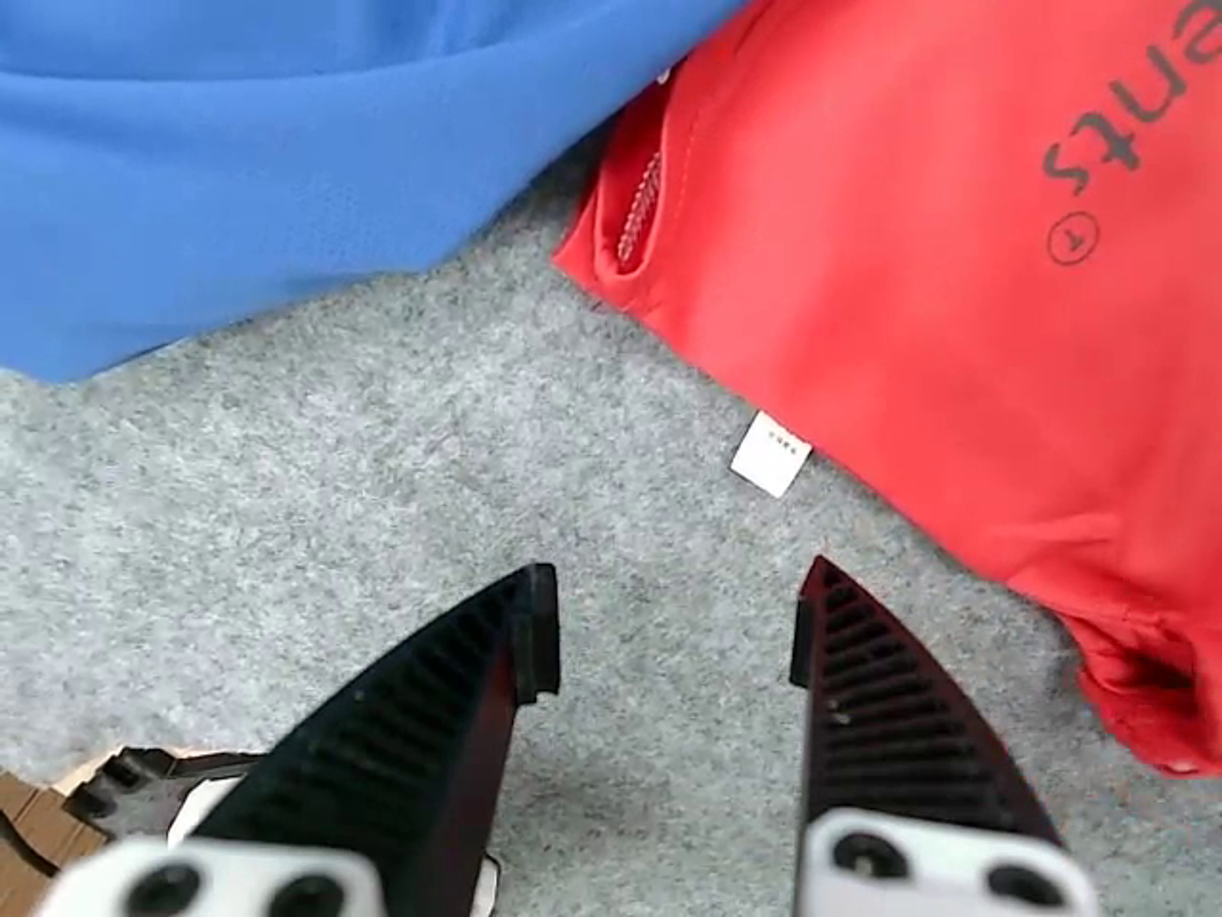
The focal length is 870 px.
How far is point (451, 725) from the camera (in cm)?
9.9
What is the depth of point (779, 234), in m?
0.180
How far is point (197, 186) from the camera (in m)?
0.140
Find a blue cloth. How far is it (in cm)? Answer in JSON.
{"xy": [218, 161], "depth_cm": 13.8}
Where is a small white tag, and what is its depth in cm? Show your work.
Position in the image: (770, 457)
Endpoints: (745, 439), (796, 472)
Size in the image = √((796 − 745)² + (472 − 439)²) = 61 px
Physical size ≈ 1.6 cm
Depth = focal length × physical size / size in the image = 870 × 1.6 / 61 = 22.8 cm
